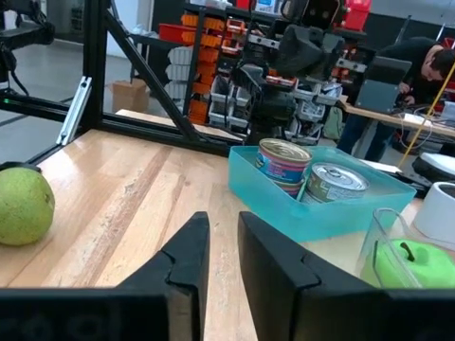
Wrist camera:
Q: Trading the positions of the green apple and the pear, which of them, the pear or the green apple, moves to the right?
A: the pear
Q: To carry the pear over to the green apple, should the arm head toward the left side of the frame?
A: no
